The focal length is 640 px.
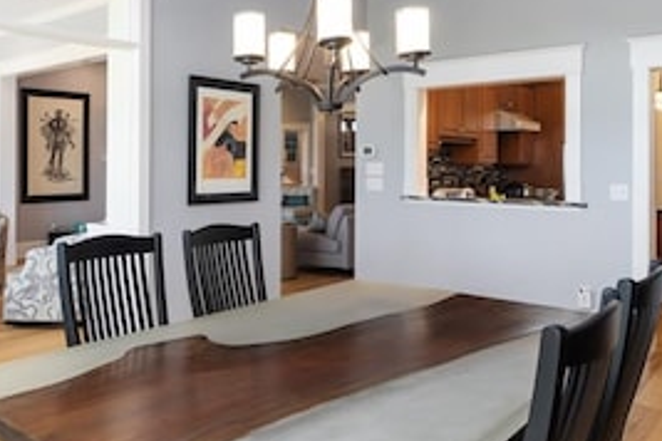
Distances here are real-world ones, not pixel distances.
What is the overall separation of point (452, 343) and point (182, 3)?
277 centimetres

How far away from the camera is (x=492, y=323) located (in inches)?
98.3

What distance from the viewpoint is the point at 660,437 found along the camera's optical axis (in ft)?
11.5

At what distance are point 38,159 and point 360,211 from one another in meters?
4.39

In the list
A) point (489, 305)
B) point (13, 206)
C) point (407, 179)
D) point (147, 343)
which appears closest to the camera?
point (147, 343)

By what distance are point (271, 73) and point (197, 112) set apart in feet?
5.89

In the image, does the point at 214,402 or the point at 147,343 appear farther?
the point at 147,343

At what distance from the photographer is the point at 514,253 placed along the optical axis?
512 cm

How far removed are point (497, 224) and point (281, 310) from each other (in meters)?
3.05

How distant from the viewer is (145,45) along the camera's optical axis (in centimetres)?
364

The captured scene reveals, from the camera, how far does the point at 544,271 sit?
5034mm

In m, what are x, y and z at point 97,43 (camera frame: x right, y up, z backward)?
(-1.37, 1.04, -3.49)

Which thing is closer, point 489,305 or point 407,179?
point 489,305

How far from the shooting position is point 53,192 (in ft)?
25.9

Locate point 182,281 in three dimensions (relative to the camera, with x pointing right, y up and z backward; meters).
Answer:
(-0.97, -0.37, -4.02)

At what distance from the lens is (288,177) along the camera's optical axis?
32.2 feet

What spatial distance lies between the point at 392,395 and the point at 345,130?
8915 millimetres

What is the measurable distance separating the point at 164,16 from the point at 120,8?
0.28 m

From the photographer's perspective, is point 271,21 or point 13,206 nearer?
point 271,21

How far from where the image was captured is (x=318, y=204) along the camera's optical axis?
32.8 ft

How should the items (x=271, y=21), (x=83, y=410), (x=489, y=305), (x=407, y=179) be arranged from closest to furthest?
(x=83, y=410) < (x=489, y=305) < (x=271, y=21) < (x=407, y=179)

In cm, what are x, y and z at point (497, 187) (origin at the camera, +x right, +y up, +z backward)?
(195, 47, -853)

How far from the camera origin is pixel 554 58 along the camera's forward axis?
191 inches
